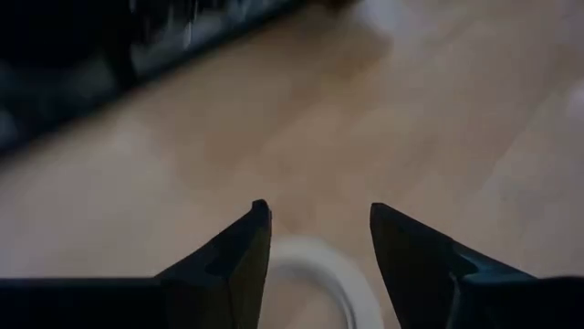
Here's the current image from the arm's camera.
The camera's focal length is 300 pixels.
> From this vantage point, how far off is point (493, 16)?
The camera is 42.6 centimeters from point (493, 16).
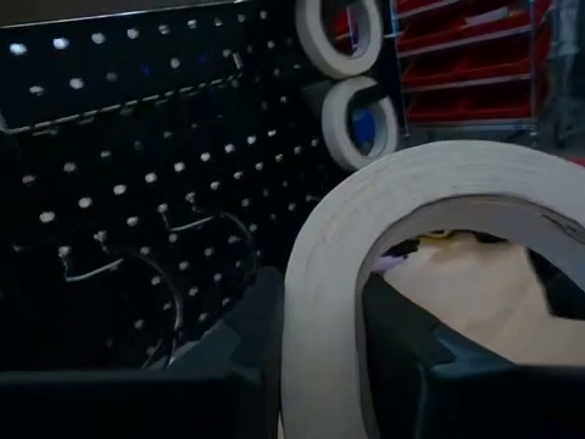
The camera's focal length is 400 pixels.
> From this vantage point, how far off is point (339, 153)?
The camera is 44.2 centimeters from point (339, 153).
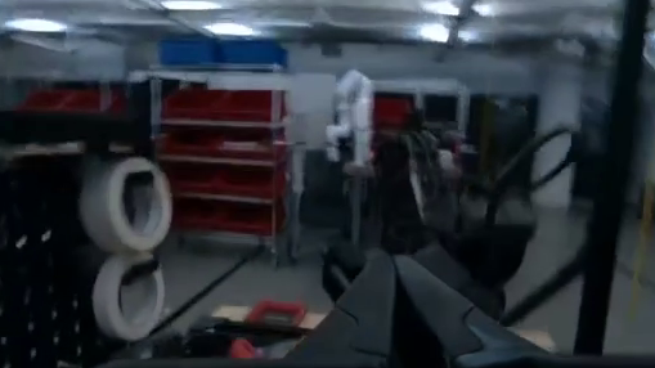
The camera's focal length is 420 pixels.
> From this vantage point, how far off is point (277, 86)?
The camera is 388.3 centimeters from point (277, 86).
